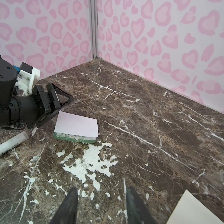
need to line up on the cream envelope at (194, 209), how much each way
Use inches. right by 7.5 inches, down by 7.7 inches
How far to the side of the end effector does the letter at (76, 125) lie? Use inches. left by 2.8 inches
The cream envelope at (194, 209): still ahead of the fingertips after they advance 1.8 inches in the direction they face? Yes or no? yes
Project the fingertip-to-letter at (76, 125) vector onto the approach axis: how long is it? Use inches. 10.5 inches
